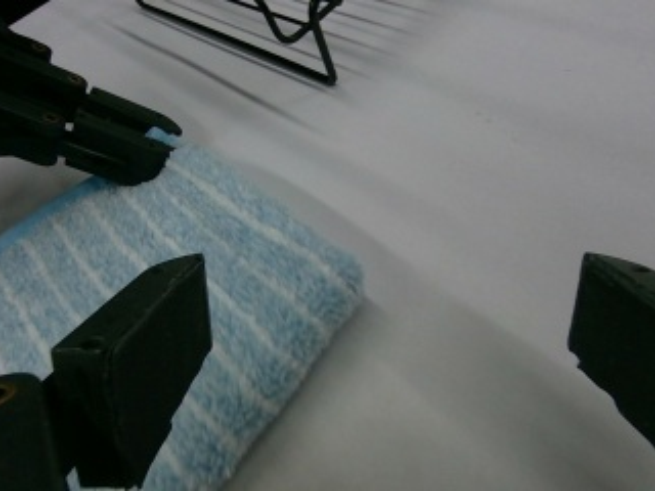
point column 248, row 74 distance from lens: 25.1 centimetres
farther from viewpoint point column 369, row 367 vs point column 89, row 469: Point column 369, row 367
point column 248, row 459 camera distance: 13.8 centimetres
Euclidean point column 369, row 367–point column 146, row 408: 8.3 centimetres
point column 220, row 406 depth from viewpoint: 13.4 centimetres
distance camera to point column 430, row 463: 12.4 centimetres
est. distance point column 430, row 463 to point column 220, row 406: 6.4 centimetres
